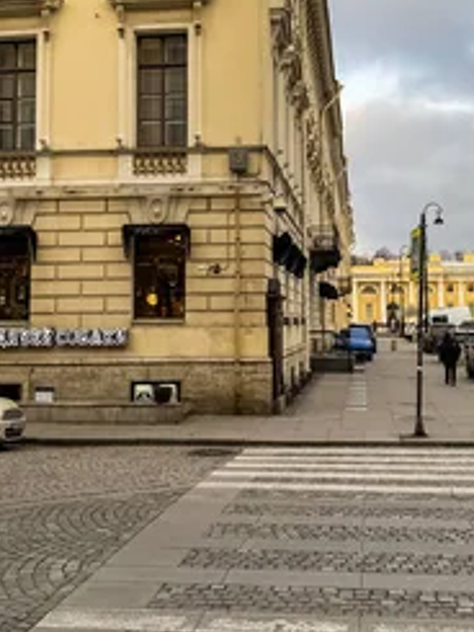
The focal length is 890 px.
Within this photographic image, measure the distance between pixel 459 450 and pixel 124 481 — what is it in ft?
19.0

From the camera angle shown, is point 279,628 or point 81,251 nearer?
point 279,628

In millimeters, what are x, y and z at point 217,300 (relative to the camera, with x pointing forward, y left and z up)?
(19545, 407, 364)

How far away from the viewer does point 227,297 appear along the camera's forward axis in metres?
19.5

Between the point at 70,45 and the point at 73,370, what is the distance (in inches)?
289

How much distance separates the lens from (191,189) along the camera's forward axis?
19.5 m

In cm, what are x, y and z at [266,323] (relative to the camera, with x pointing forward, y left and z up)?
(1964, -66, -14)

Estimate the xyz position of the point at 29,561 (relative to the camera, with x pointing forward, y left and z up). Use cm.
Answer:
(767, 172, -202)

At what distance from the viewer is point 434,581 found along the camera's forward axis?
689cm

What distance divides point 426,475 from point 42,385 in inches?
414

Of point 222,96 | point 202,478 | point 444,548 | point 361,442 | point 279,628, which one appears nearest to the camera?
point 279,628

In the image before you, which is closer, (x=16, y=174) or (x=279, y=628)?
(x=279, y=628)

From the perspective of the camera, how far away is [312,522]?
29.9 ft

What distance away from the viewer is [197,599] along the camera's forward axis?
6497mm

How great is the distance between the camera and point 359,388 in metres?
27.3

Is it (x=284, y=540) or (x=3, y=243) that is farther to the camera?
(x=3, y=243)

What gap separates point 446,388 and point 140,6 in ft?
48.9

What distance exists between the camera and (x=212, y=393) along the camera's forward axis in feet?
64.0

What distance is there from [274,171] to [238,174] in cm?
182

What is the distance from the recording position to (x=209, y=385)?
19489 mm

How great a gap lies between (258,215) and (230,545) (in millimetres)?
12119

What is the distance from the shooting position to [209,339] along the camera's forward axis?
1956 centimetres

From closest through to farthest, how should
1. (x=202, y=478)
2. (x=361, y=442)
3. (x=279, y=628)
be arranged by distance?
1. (x=279, y=628)
2. (x=202, y=478)
3. (x=361, y=442)
